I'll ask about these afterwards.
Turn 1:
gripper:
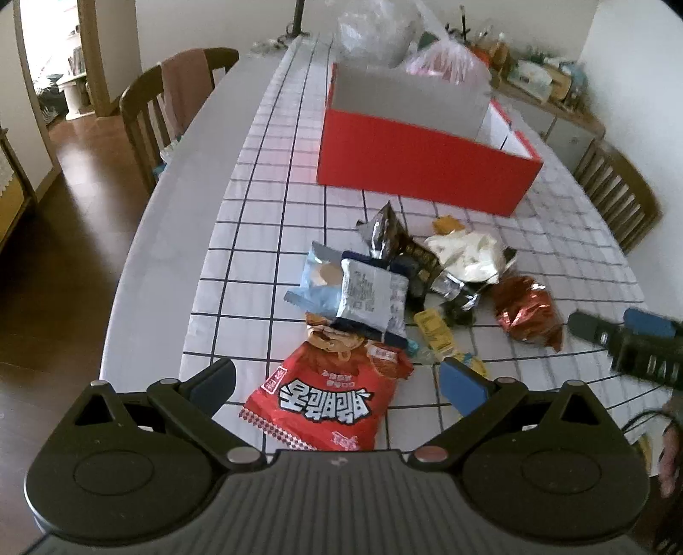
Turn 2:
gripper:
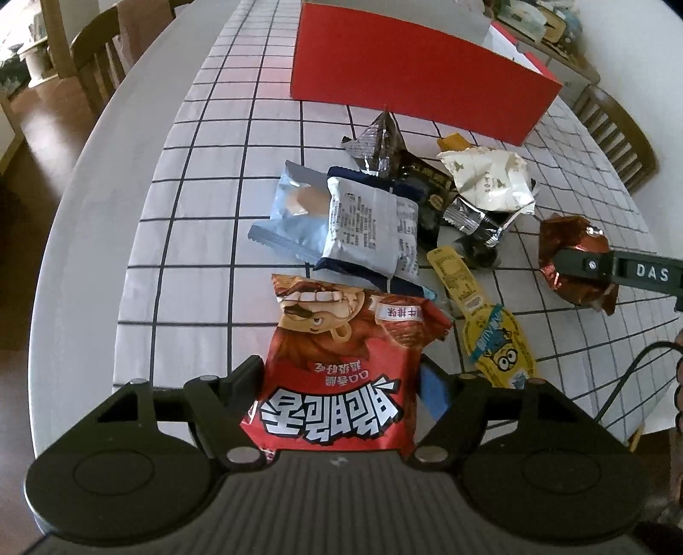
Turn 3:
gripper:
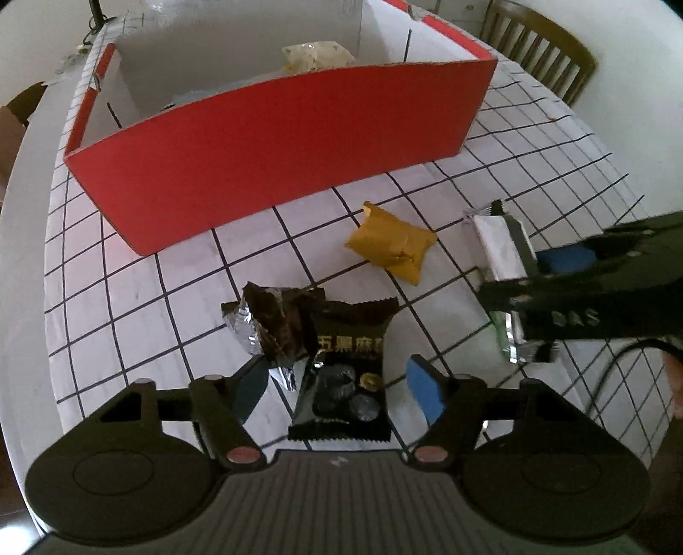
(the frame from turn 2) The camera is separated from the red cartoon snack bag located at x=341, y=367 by 129mm.
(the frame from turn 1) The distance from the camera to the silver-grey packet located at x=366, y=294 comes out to 257mm.
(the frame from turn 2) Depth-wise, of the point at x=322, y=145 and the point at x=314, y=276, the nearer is the point at x=314, y=276.
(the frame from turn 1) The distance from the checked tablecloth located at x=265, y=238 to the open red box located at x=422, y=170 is 198mm.
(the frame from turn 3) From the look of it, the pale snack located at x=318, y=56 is 227mm from the camera.
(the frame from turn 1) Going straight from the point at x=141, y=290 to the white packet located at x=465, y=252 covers 308mm.
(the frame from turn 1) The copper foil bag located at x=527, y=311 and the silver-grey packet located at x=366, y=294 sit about 161mm from each other.
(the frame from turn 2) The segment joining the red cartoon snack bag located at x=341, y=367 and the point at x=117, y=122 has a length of 316mm.
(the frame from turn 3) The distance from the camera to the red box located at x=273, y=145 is 168mm.
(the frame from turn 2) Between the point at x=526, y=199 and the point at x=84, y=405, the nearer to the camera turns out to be the point at x=84, y=405.
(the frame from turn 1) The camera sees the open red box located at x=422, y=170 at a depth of 353mm.
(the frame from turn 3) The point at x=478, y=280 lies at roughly 209mm from the camera.
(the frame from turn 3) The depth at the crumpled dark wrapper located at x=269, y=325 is 152mm.
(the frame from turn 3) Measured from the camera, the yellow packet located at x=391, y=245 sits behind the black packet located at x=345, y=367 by 39mm.
